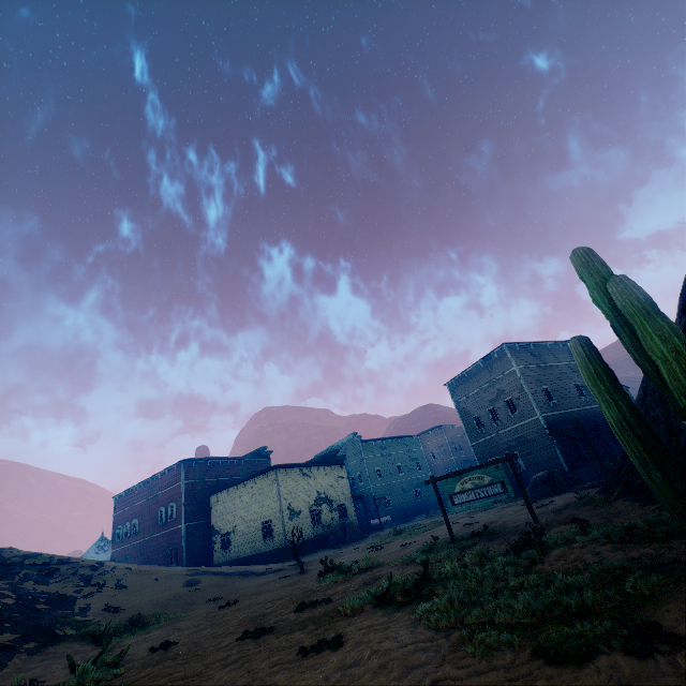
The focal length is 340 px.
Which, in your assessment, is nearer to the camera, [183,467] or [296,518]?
[296,518]

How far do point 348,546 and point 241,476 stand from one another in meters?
19.6

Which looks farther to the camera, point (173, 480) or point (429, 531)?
point (173, 480)

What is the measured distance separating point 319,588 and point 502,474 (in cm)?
683

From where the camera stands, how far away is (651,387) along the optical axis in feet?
30.5

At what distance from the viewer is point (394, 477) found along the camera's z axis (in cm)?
5041

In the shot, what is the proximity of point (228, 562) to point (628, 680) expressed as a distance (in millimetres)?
35662

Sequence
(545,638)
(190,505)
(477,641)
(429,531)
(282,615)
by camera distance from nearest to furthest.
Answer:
(545,638), (477,641), (282,615), (429,531), (190,505)

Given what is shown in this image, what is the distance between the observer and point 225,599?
13.3 m

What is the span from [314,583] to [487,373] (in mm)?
23394

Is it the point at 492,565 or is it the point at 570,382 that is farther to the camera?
the point at 570,382

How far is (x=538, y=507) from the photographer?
608 inches

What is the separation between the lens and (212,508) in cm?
3450

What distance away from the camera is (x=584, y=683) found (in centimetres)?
272

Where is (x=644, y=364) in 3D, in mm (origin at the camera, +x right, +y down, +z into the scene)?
(3721, 271, 4230)

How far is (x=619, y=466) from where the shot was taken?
11453 mm

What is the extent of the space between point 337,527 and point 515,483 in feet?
50.6

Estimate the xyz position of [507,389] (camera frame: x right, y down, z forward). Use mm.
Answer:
(13394, 3796, 27922)

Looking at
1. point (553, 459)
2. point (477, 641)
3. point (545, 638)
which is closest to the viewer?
point (545, 638)

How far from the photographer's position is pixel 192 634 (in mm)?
8734

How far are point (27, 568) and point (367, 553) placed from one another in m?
17.4

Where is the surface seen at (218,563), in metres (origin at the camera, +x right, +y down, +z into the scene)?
(-11.65, 20.55, 32.00)

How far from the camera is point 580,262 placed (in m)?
4.90
